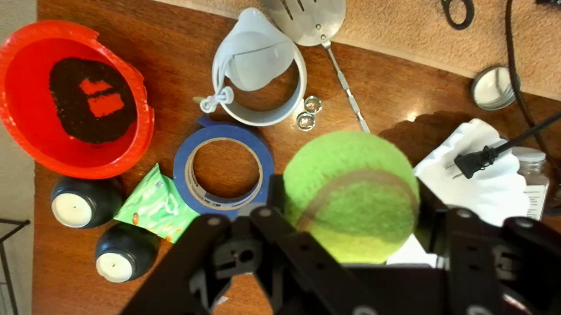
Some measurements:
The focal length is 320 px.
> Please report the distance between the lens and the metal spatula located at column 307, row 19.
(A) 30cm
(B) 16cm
(A)
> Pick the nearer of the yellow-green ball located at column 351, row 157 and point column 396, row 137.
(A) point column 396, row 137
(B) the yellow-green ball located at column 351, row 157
(B)
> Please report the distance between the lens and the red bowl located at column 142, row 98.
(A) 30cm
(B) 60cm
(A)
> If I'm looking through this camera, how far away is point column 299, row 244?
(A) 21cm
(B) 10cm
(B)
